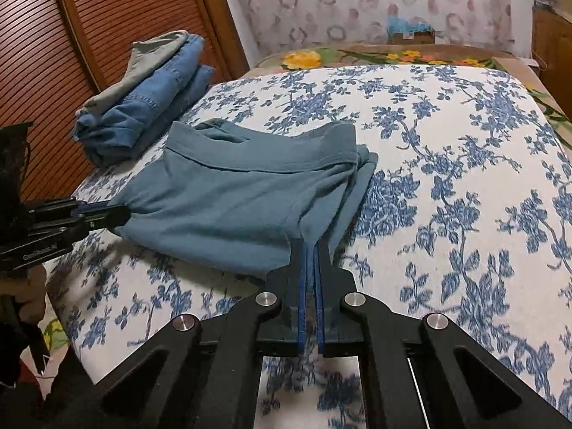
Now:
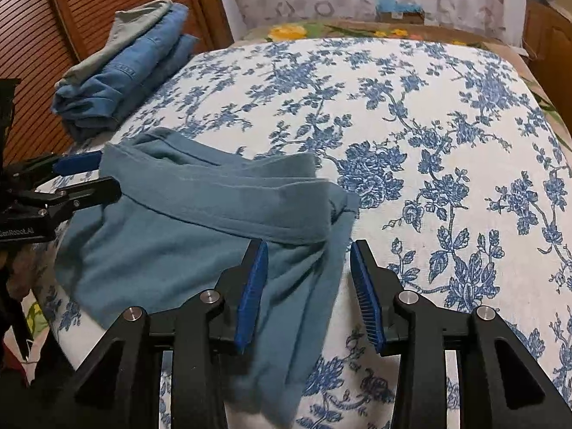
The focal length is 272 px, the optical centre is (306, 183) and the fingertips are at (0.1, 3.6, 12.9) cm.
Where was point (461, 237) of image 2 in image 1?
[471, 259]
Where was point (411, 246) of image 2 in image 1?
[424, 270]
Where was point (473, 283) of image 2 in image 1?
[484, 302]
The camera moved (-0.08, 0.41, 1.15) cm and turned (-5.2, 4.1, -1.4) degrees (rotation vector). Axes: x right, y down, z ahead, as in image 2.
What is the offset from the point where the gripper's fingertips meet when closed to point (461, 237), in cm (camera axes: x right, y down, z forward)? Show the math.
Same point in image 1: (471, 259)
Lens distortion: too large to triangulate
Estimated depth: about 14.4 cm
Right of the camera: about 9.4 cm
Down from the camera: about 3.3 cm
From the fingertips = (right, down, depth) - fingertips = (9.4, 3.3, 14.4) - (0.1, 3.6, 12.9) = (9.3, -0.3, 1.5) cm
Between the fingers? no
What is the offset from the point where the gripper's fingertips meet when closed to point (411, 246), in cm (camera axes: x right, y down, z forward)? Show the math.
Same point in image 1: (424, 270)
Lens distortion: too large to triangulate
Estimated depth: about 14.8 cm
Right of the camera: about 6.1 cm
Down from the camera: about 3.7 cm
From the fingertips = (right, down, depth) - fingertips = (6.1, 3.7, 14.8) - (0.1, 3.6, 12.9) = (6.0, 0.1, 1.9) cm
Between the fingers? no
